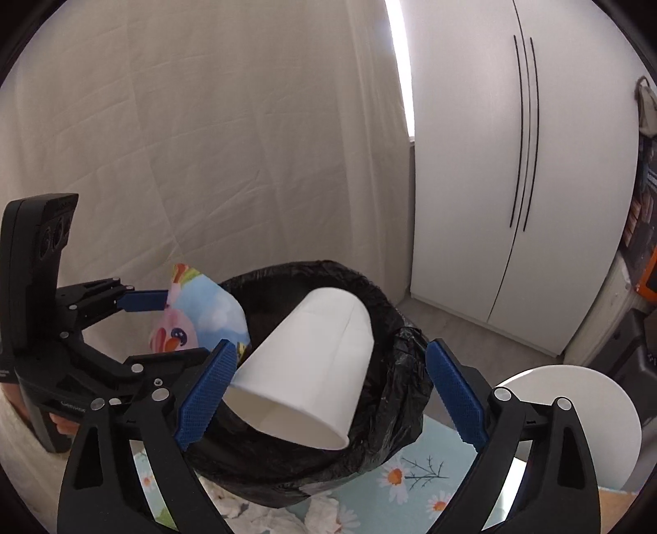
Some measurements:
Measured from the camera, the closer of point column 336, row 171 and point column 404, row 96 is point column 336, row 171.
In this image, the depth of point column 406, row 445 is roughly 0.145m.
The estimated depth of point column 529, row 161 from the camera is 0.638m.
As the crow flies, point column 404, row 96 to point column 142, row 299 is 1.107m.
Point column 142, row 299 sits 0.167m from the camera.
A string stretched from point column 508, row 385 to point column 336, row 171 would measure 0.657m.
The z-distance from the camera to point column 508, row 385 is 0.259m.
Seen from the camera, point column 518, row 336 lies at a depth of 1.024m.
